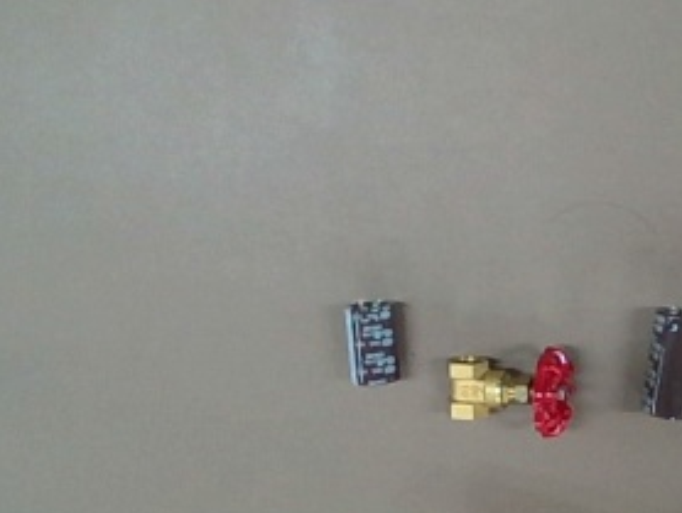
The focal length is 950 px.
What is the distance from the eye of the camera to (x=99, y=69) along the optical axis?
0.610m

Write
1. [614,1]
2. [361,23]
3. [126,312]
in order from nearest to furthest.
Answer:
[614,1]
[361,23]
[126,312]

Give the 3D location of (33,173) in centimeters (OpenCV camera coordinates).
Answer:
(-18.4, -5.1, 62.7)

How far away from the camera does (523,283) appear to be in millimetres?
562

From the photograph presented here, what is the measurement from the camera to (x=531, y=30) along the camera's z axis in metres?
0.546

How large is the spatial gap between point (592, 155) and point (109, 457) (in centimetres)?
35.9

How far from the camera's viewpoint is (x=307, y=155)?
1.921 ft

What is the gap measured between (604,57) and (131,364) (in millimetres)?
347

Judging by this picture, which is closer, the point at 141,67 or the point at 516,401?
the point at 516,401

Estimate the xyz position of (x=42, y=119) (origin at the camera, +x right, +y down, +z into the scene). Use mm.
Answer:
(-177, -83, 622)

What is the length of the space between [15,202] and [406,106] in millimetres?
251

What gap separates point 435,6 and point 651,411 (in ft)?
0.877

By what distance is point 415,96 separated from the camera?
0.566 metres

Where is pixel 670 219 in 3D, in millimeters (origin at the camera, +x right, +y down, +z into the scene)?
(194, -22, 537)

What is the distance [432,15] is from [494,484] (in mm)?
285

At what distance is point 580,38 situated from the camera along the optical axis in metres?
0.540

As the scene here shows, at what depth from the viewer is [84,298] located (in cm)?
62.8

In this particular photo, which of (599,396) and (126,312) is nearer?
(599,396)

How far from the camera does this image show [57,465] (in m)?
0.645

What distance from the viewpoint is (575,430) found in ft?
1.849

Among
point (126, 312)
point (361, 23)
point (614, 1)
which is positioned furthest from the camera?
point (126, 312)

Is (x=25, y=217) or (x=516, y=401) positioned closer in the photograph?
(x=516, y=401)

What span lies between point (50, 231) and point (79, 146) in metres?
0.057
